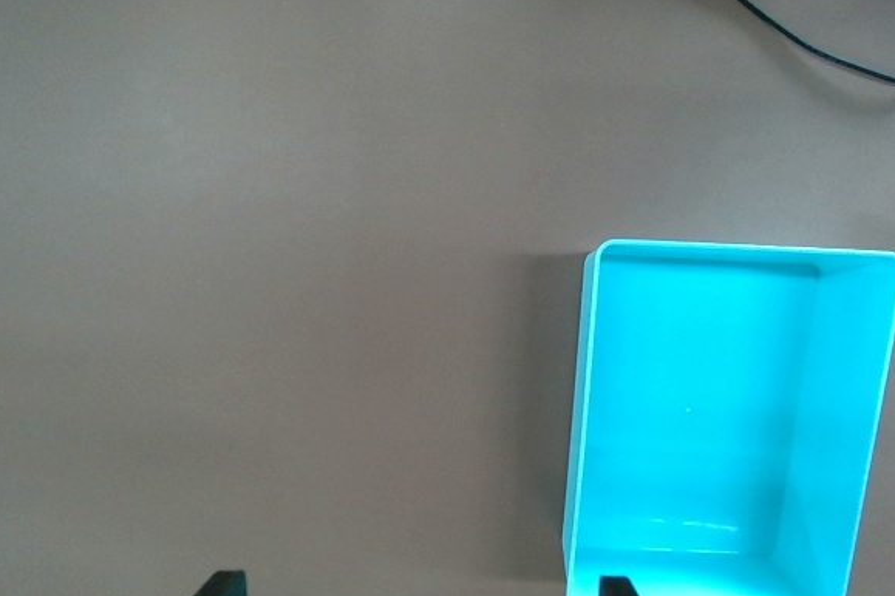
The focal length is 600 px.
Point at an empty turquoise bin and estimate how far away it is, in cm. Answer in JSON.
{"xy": [735, 430], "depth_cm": 59.2}
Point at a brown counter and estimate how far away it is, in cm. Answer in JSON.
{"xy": [280, 304], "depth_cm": 57.7}
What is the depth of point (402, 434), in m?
0.599
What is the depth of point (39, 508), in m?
0.622
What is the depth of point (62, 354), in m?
0.590
